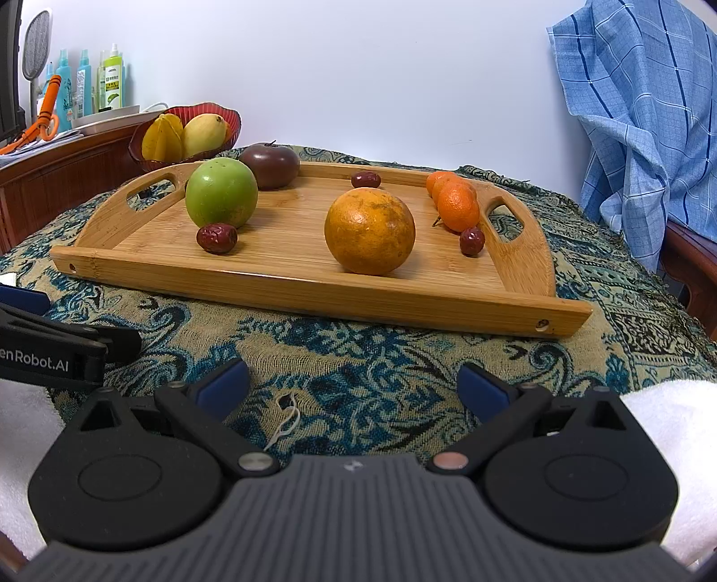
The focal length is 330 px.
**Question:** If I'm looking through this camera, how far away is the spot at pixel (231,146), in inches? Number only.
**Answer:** 21.3

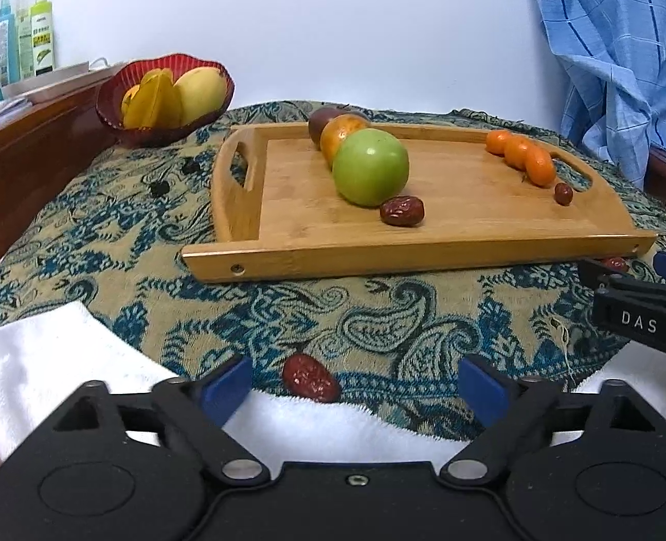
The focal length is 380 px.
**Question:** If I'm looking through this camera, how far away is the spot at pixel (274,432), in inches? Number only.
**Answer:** 5.9

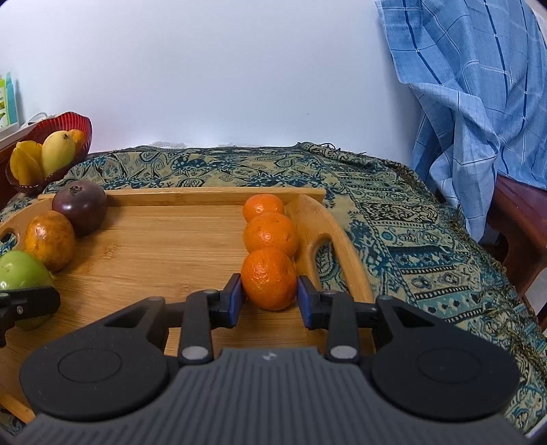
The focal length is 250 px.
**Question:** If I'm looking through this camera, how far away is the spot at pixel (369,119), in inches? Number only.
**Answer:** 22.2

